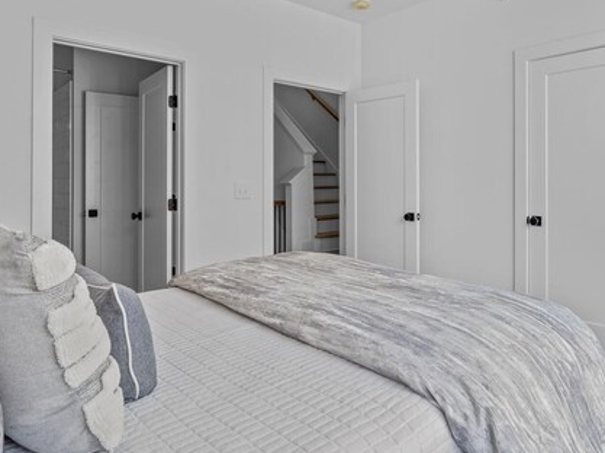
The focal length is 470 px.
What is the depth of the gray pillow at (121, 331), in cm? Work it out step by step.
Endpoints: (80, 264), (131, 402)
Real size ~ 35.8 cm
Size in the image = sqrt((131 - 80)**2 + (402 - 264)**2) = 147 px
Distance = focal length * real size / size in the image = 470 * 35.8 / 147 = 114.5 cm
